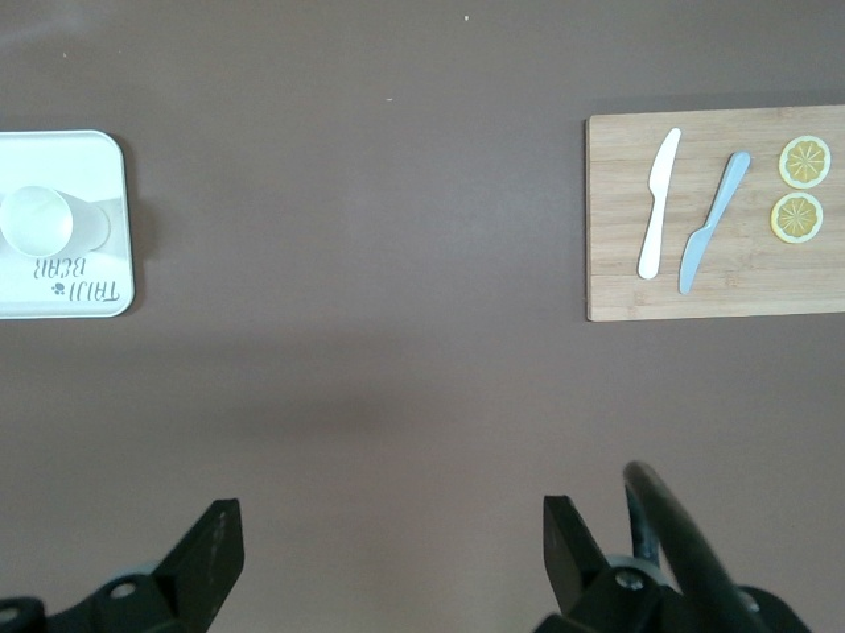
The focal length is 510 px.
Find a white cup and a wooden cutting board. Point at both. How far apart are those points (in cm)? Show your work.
White cup: at (45, 223), depth ≈ 56.8 cm
Wooden cutting board: at (753, 273), depth ≈ 60.2 cm
Offset across the image ≈ 81.8 cm
Depth offset = 60.2 − 56.8 = 3.4 cm
Total distance = √(offset across the image² + depth offset²) = √(81.8² + 3.4²) = 81.9 cm
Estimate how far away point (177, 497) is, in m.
0.65
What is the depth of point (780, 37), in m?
0.58
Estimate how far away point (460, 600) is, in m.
0.66
